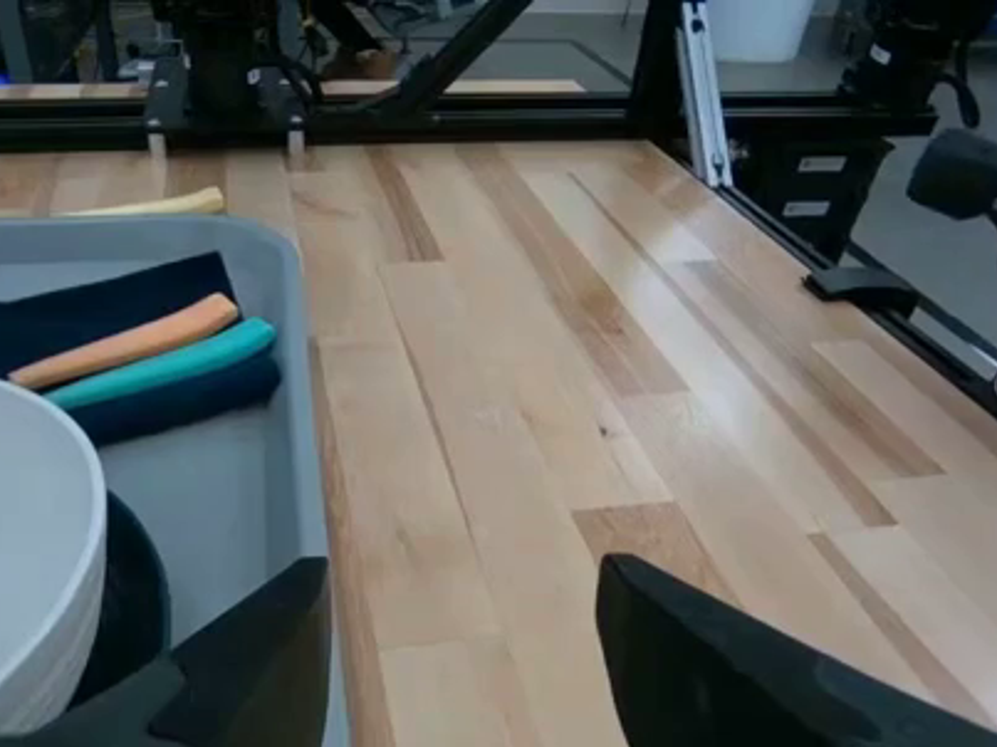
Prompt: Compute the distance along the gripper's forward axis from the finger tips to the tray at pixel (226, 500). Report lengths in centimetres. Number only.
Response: 19.7

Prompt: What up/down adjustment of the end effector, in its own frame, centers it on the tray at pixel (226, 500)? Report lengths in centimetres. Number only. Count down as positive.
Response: 7.0

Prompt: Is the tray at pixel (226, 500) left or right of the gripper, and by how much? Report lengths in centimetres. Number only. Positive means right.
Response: -8.0

